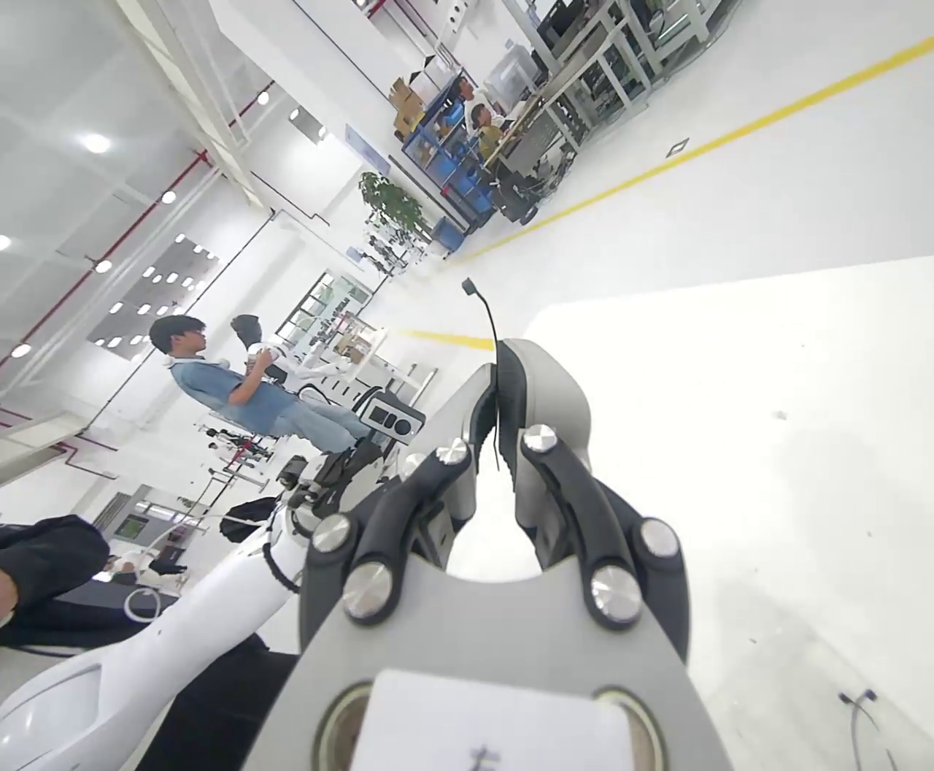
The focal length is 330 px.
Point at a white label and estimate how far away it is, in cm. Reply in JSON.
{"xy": [423, 721], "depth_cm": 4.5}
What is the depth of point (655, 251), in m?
1.707
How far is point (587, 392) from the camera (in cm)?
50.8
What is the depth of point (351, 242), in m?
6.055
